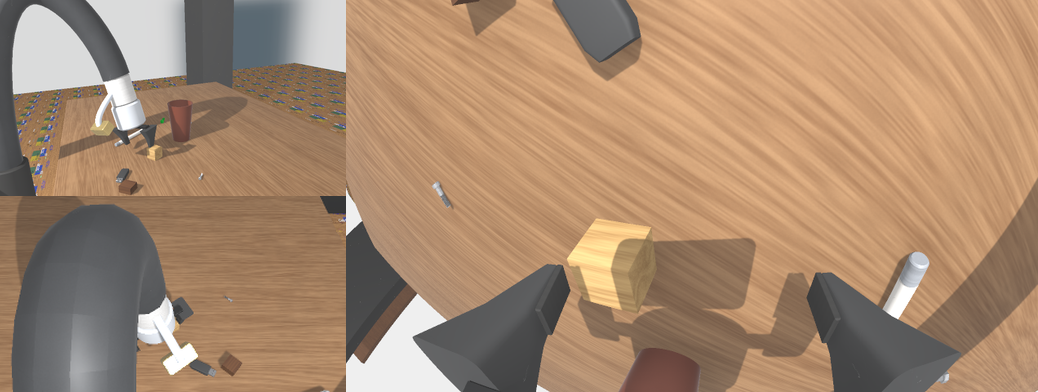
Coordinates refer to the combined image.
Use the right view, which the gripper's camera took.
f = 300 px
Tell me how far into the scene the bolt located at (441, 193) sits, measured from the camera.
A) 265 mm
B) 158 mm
B
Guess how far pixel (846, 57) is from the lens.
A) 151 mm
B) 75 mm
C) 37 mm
B
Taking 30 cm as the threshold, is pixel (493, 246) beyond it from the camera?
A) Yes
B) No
B
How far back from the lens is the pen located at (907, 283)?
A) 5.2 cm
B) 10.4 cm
B
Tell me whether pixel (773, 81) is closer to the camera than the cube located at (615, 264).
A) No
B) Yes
B
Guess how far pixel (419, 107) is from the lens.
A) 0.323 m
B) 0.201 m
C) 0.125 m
C
